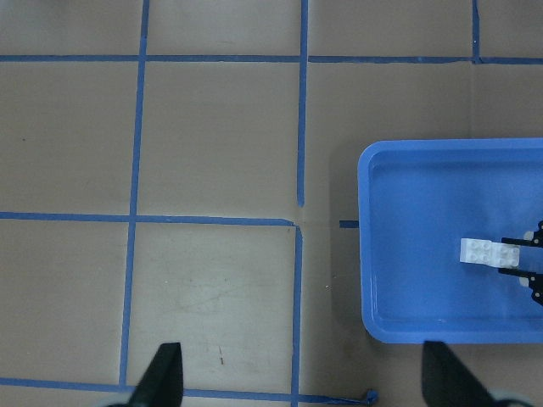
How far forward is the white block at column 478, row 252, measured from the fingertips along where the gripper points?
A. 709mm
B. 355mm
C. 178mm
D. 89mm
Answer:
B
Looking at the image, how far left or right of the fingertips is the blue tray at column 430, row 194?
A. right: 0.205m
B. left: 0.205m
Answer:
A
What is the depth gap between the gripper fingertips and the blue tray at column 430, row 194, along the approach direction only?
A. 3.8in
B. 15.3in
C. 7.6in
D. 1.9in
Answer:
B
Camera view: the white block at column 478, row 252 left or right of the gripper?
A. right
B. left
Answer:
A
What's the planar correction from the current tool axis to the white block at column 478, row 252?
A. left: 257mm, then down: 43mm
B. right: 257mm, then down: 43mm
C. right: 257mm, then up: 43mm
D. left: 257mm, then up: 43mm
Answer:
B
